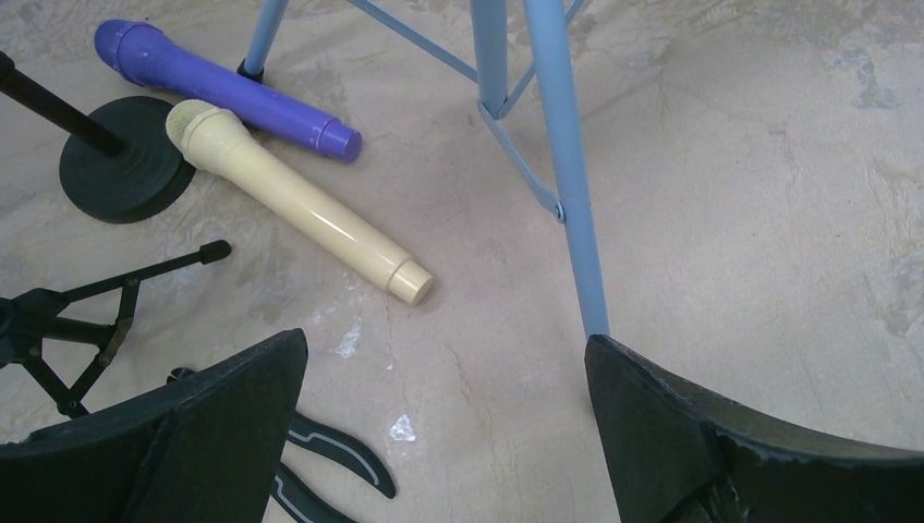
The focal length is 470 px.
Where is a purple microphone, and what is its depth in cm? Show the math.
Location: (136, 49)
Edge pixels: (96, 31), (353, 160)
Size in pixels = √((353 - 96)² + (160 - 31)²) = 288 px
Real size ≈ 23.2 cm
Depth = focal length × real size / size in pixels = 470 × 23.2 / 288 = 37.9 cm
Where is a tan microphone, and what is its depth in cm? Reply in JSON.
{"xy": [206, 131], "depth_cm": 33.9}
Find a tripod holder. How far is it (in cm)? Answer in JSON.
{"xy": [29, 321], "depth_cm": 26.3}
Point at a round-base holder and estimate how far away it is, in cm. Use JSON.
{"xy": [123, 187], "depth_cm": 36.2}
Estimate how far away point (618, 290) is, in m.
0.325
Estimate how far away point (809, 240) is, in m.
0.323
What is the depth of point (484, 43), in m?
0.258
